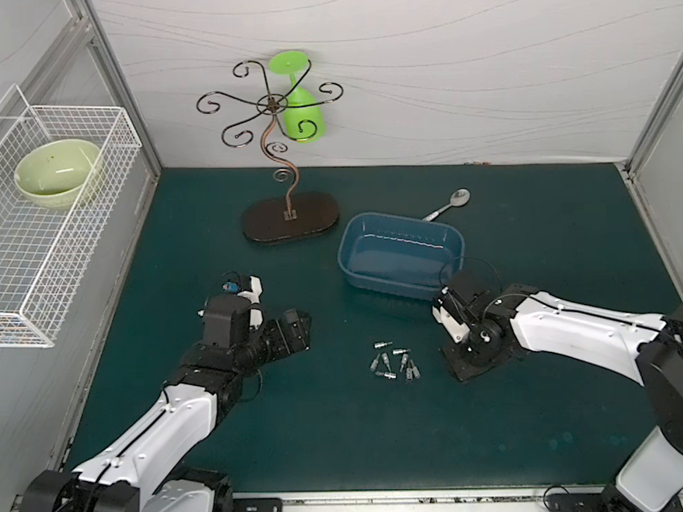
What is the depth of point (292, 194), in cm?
106.7
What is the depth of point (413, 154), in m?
1.23
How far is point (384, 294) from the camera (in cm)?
100.4
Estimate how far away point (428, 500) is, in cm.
78.6
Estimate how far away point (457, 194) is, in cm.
116.8
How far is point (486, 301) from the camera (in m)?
0.73
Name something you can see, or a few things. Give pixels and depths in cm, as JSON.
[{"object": "dark metal scroll cup stand", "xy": [271, 224], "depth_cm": 109.3}, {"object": "metal spoon", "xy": [460, 196], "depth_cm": 116.3}]
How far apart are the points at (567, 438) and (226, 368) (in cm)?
56.8
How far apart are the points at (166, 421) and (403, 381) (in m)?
0.46
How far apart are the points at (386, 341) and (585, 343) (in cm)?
44.6
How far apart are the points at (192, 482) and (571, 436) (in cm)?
59.3
